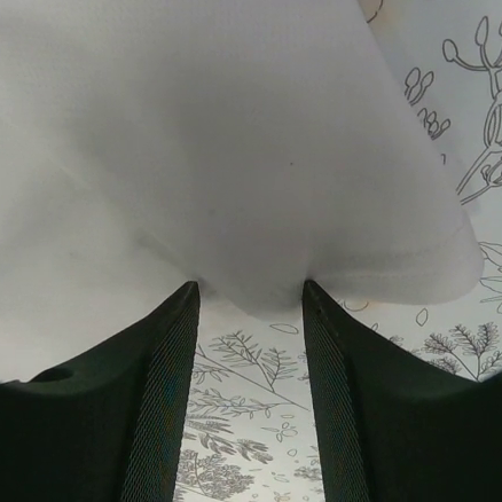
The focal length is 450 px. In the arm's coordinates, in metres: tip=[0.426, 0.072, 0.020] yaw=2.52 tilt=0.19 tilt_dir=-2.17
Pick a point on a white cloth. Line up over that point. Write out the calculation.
White cloth: pixel (96, 109)
Spot straight below the gripper: (249, 284)
Error right in the picture ~ -0.036 m
Error up in the picture ~ 0.064 m
Picture right, in the arm's axes = (cos(yaw), sin(yaw)) = (cos(2.52), sin(2.52)) = (-0.813, 0.582)
Picture up, in the arm's axes = (-sin(yaw), cos(yaw)) = (-0.582, -0.813)
Move = error right * picture right + error up * picture up = -0.036 * (-0.813, 0.582) + 0.064 * (-0.582, -0.813) = (-0.008, -0.073) m
Target = tip + move = (0.426, 0.072) + (-0.008, -0.073) = (0.418, -0.001) m
Distance to move = sqrt((-0.008)**2 + (-0.073)**2) = 0.073 m
Already lined up (within 0.02 m)? 0.073 >= 0.02, so no
